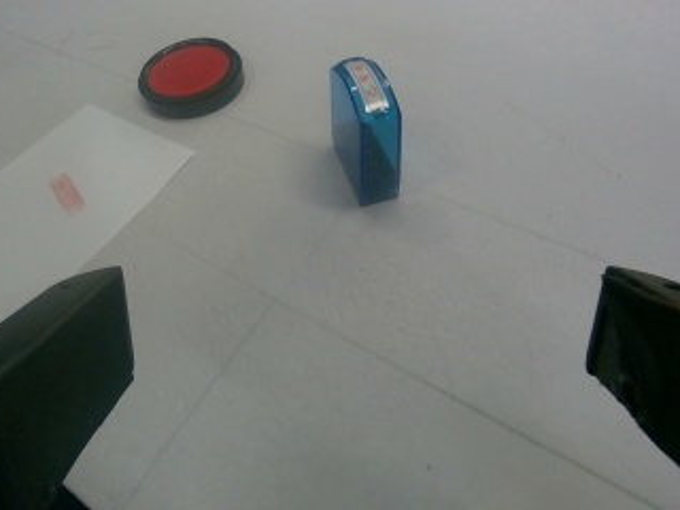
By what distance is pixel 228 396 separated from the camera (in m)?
0.19

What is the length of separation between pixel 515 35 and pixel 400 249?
0.636 ft

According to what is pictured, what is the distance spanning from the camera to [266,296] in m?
0.21

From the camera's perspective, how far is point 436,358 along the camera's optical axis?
0.19m

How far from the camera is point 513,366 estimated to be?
0.19 meters

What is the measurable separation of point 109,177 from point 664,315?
0.27 metres

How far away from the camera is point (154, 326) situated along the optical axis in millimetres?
210

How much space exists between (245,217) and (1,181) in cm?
16.0

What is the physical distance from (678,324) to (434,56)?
0.28 meters

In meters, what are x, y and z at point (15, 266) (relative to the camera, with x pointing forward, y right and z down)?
(0.233, -0.170, 0.006)

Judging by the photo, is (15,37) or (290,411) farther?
(15,37)

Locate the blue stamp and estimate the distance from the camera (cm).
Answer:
[366,130], 20.7 cm

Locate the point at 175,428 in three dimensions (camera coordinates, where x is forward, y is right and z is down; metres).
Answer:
(0.184, -0.067, 0.070)

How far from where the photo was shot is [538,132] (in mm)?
263

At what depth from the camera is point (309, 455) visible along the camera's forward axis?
0.578 feet

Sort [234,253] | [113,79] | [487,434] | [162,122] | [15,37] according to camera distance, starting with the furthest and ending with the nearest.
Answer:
[15,37] → [113,79] → [162,122] → [234,253] → [487,434]

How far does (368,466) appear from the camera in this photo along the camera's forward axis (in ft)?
0.57

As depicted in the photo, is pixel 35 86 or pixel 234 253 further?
pixel 35 86
